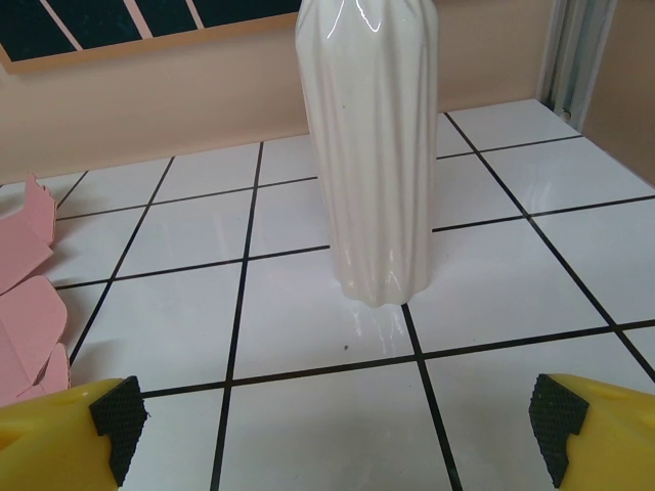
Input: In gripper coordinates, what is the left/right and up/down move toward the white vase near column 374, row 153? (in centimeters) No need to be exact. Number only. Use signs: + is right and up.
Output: (2, 3)
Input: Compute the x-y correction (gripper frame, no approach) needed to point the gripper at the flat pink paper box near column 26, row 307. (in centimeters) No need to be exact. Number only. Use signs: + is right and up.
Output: (-21, -8)
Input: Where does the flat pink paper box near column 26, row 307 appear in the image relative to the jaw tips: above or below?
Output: above
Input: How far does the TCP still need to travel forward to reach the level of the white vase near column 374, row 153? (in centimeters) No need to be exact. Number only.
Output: 10
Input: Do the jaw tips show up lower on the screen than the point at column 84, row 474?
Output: no
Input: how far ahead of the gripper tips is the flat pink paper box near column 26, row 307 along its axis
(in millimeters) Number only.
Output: 158
